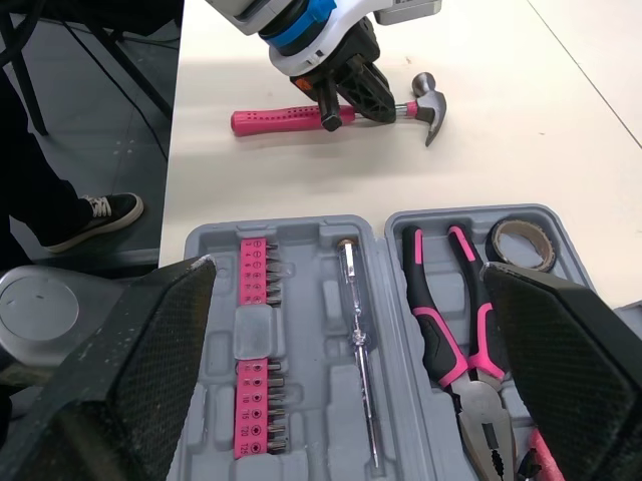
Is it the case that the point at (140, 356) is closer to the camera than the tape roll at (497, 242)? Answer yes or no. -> yes
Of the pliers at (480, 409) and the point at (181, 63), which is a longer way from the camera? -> Of the pliers at (480, 409) and the point at (181, 63), the one farther from the camera is the point at (181, 63).
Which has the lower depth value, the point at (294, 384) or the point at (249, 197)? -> Between the point at (294, 384) and the point at (249, 197), the one more in the foreground is the point at (294, 384).
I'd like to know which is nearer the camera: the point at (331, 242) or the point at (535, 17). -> Measured from the camera, the closer of the point at (331, 242) and the point at (535, 17) is the point at (331, 242).
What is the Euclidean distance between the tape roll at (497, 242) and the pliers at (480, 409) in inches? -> The distance from the tape roll at (497, 242) to the pliers at (480, 409) is 4.2 inches.
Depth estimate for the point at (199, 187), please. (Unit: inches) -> Looking through the camera, the point at (199, 187) is about 11.6 inches away.
